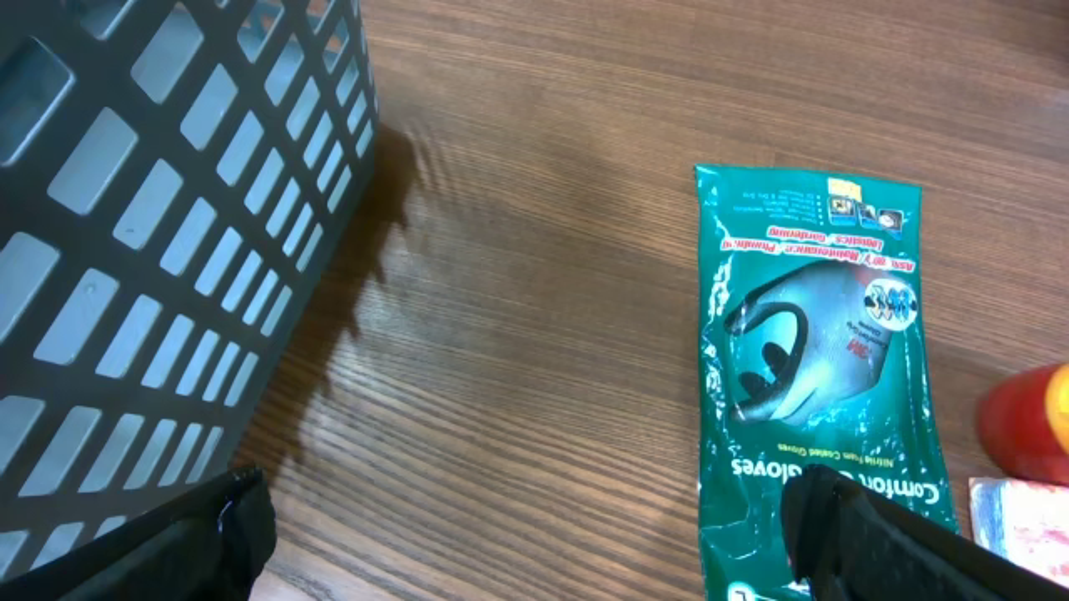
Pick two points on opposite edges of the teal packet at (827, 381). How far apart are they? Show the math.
Actual span ≈ 12.4 cm
Edges: (704, 383), (927, 381)
Span in pixels = sqrt((927 - 704)^2 + (383 - 381)^2) = 223 px
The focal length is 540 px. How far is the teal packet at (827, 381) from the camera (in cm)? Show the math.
Depth = focal length * actual span / span in pixels = 540 * 12.4 / 223 = 30.0 cm
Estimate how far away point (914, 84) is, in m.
0.384
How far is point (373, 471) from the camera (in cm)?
29.2
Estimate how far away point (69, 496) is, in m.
0.169
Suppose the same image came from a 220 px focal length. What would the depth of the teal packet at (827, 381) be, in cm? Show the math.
Depth = focal length * actual span / span in pixels = 220 * 12.4 / 223 = 12.2 cm
